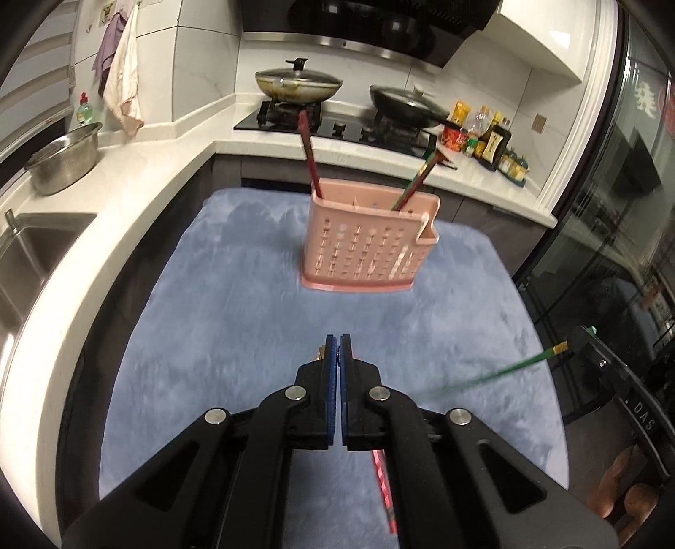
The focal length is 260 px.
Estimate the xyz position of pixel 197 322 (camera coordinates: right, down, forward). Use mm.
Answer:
(-187, 64, 305)

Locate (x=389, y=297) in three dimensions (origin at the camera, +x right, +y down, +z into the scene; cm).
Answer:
(8.0, 3.6, 40.3)

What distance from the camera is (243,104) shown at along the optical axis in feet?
3.110

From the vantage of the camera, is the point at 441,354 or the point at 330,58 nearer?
the point at 441,354

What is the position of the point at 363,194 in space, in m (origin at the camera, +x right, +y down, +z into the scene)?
(0.035, -0.110, 0.346)

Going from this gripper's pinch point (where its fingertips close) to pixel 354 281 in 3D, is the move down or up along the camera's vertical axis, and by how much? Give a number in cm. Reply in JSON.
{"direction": "up", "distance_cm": 2.5}

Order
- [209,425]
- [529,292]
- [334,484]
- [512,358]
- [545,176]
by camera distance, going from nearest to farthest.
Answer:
[209,425]
[334,484]
[512,358]
[545,176]
[529,292]

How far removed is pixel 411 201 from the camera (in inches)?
14.25

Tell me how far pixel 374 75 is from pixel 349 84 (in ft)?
0.413

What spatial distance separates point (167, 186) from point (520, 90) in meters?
1.628

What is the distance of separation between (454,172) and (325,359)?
33.85 inches

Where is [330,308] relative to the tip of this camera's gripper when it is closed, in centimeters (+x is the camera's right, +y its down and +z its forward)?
(-1.1, 1.3, 23.7)

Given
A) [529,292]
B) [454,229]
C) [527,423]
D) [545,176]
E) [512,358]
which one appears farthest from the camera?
[529,292]

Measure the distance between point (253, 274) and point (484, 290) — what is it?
43.0 cm

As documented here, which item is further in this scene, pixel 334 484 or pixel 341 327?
pixel 341 327

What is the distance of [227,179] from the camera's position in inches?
27.40

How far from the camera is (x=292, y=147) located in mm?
634

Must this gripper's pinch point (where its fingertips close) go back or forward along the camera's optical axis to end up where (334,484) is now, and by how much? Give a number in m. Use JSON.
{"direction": "forward", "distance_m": 0.078}

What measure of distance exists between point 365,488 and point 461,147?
1.288 metres

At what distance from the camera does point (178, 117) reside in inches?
21.74

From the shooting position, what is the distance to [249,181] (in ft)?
2.334

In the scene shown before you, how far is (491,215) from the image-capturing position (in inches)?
32.34

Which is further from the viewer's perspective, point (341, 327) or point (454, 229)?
point (454, 229)

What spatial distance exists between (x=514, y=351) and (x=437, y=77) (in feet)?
3.975

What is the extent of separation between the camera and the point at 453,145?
1006mm

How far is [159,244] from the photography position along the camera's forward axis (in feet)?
1.418

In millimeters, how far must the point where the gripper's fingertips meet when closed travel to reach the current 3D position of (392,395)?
57
